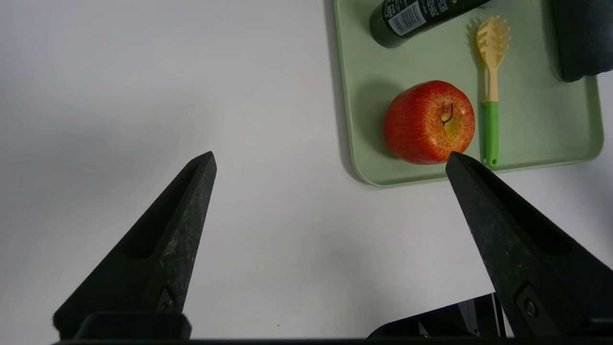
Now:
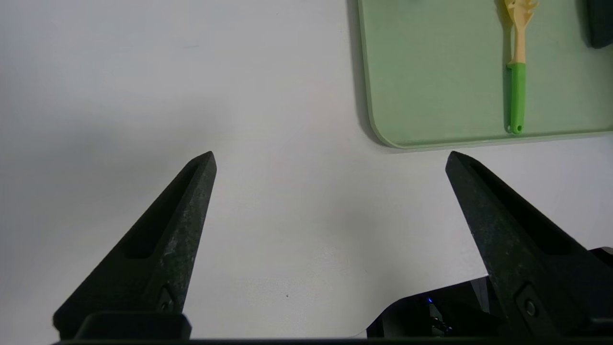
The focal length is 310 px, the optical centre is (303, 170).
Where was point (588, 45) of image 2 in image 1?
[559, 79]
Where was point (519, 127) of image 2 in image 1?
[494, 161]
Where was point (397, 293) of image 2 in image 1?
[382, 317]
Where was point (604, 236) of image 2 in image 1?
hidden
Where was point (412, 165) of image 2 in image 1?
[391, 199]
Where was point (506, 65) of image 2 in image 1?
[481, 103]
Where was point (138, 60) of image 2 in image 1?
[137, 115]
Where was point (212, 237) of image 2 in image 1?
[204, 273]
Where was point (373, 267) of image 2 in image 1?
[355, 296]
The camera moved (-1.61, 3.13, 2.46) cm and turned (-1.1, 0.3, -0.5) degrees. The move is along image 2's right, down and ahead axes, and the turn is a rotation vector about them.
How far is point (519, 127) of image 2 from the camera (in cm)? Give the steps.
Match in image 1: (494, 161)
Lens distortion: small
With the camera's turn undone = (494, 161) rotated by (1.1, -0.3, 0.5) degrees = (492, 157)
Parallax in y = 157 − 127 = 30 px
Pixels from centre = 157 − 170 = -13 px
Depth = (focal length × move down − pixels from centre × move ahead) ÷ parallax = (310 × 3.13 − (-13) × 2.46) ÷ 30 = (970.3 − (-31.98)) ÷ 30 = 1002.28 ÷ 30 = 33.4 cm
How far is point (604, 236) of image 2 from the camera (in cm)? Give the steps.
Match in image 1: hidden, so can't triangulate
Depth by eye ≈ 38.7 cm
